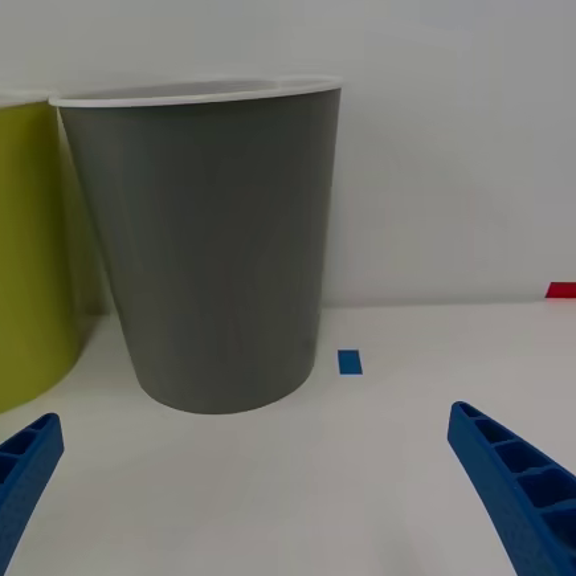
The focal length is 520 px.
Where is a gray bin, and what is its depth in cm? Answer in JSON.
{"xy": [212, 252], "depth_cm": 32.9}
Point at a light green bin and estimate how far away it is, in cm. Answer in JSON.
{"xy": [0, 257], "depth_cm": 36.3}
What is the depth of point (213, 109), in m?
0.280
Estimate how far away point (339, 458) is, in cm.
34.4
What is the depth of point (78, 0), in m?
0.427
